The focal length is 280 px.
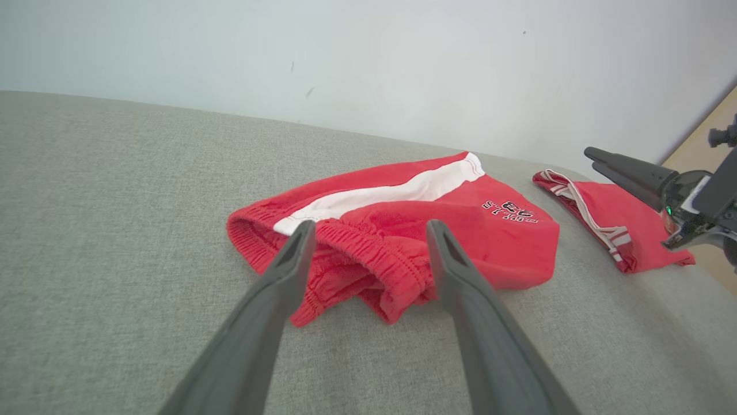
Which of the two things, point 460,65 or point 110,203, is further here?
point 460,65

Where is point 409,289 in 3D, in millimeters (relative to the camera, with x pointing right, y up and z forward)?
(19, -34, 135)

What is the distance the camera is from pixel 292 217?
0.173 metres

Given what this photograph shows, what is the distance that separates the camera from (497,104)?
1.867 ft

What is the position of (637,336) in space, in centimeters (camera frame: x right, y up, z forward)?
(25.2, -11.1, 24.8)

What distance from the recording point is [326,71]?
0.437 metres

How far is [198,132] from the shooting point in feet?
0.886

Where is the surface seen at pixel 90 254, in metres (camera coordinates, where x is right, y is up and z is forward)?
(-0.165, -0.021, 0.154)

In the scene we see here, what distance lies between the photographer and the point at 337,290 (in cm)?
16.1

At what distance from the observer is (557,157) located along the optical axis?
0.724 metres

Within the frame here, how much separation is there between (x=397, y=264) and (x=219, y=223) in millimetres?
135

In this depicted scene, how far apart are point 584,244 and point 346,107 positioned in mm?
408

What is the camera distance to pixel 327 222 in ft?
0.533

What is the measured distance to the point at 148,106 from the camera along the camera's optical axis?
0.283m

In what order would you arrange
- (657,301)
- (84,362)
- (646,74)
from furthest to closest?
(646,74) → (657,301) → (84,362)

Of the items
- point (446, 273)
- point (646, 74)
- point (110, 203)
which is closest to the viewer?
point (446, 273)

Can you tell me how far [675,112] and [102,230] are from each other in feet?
4.096

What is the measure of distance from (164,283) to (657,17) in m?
0.928

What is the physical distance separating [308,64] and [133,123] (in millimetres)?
261

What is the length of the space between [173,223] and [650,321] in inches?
17.50

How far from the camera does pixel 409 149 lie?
0.381 meters

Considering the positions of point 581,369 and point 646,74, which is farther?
point 646,74

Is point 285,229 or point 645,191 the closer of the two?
point 285,229
